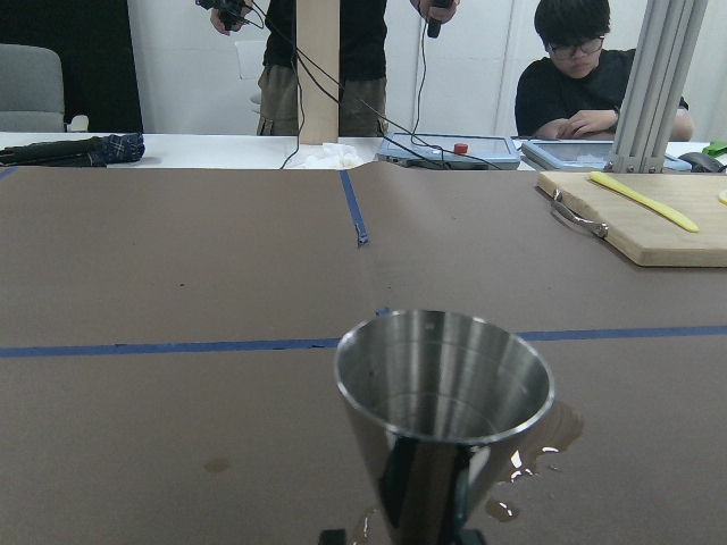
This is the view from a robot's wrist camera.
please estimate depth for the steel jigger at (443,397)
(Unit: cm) Roughly 14.2 cm.
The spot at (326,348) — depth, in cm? It's 33.0 cm away.
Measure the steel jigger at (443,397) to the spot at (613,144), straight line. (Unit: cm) About 68.2 cm, straight-line.
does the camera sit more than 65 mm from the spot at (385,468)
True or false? true
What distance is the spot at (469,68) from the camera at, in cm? It's roughly 246.9 cm from the lens.
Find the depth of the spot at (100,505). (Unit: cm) Its depth is about 21.9 cm.
